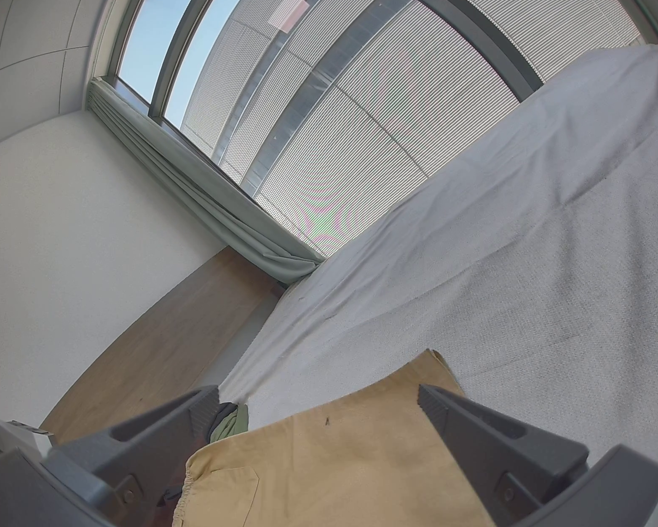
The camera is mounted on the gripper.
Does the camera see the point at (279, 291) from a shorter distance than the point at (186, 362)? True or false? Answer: false
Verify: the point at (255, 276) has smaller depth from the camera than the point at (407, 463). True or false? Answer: false
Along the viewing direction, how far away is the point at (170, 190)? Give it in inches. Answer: 47
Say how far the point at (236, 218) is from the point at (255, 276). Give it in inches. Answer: 15
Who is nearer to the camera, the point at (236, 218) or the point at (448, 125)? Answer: point at (448, 125)
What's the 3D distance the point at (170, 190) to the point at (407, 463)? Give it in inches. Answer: 65
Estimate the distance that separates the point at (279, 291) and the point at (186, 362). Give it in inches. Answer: 27
